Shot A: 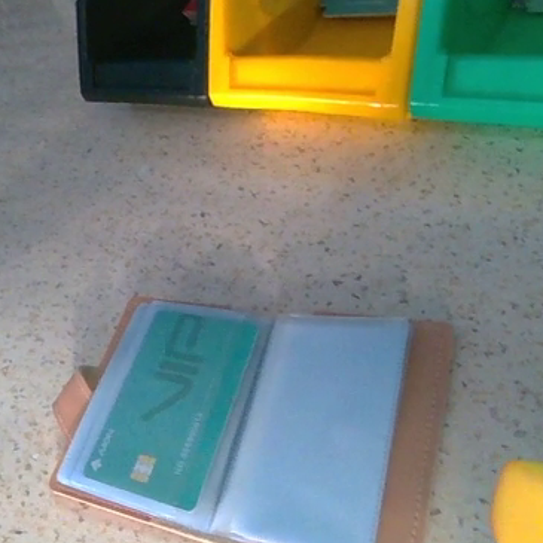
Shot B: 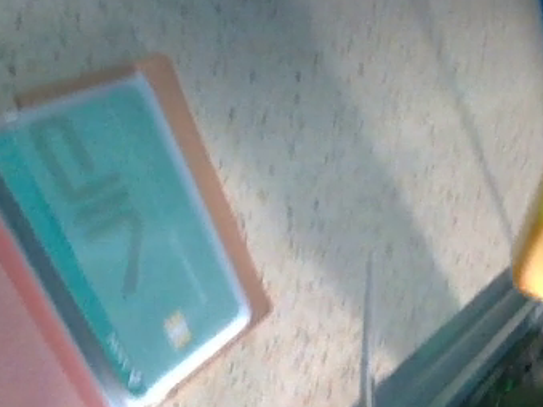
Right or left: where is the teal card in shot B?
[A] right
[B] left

B

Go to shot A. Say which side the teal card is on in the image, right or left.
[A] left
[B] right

A

